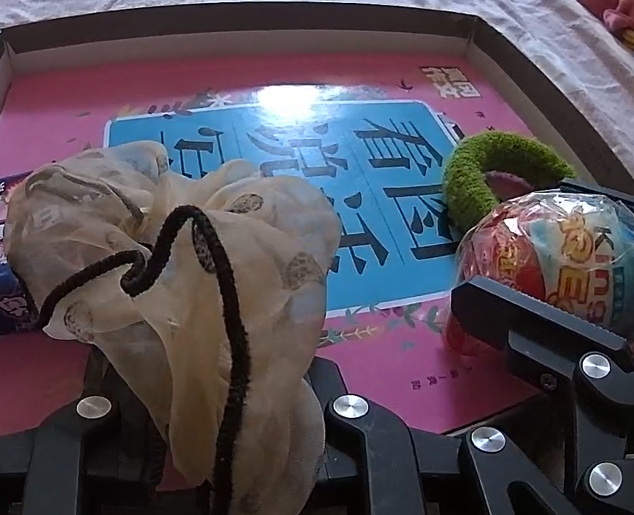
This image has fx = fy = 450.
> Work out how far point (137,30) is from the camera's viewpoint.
roughly 208 mm
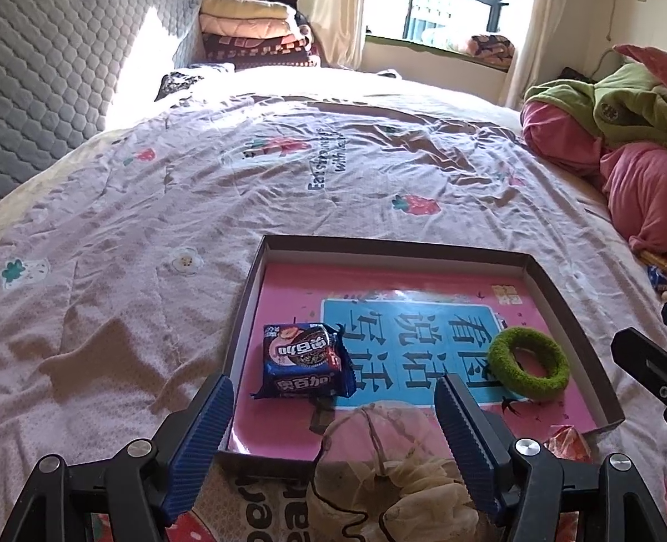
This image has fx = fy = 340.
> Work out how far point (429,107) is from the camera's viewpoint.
roughly 985 mm
